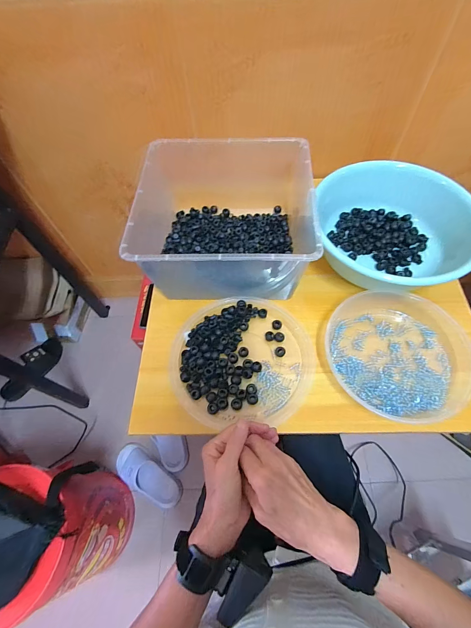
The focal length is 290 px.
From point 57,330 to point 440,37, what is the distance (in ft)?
4.057

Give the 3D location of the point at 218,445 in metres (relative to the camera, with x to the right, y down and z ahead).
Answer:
(-0.019, 0.157, 0.334)

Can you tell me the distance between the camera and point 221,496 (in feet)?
0.949

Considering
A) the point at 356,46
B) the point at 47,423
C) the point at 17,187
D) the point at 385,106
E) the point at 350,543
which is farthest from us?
the point at 47,423

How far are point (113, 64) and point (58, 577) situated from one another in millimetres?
912

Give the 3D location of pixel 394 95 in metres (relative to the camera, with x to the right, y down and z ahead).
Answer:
(0.314, -0.425, 0.584)

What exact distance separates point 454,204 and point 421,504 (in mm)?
789

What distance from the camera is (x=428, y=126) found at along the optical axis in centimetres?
62.7

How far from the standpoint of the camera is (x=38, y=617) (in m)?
0.808

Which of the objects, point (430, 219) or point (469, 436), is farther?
point (469, 436)

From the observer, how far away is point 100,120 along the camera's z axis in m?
0.642

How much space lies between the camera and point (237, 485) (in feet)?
0.984

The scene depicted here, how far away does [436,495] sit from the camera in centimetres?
77.8

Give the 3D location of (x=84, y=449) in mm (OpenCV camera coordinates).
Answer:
(-470, 428, 898)

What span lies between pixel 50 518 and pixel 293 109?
0.890 metres

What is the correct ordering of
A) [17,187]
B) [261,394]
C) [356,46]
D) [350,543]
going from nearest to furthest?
[350,543] → [261,394] → [356,46] → [17,187]

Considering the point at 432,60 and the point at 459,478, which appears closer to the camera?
the point at 432,60

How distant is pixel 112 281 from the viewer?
1146 millimetres

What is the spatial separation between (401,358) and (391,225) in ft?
0.966

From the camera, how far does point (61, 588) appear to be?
0.520 meters

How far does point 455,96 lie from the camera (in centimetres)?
59.1

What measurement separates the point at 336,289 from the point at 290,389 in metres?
0.227
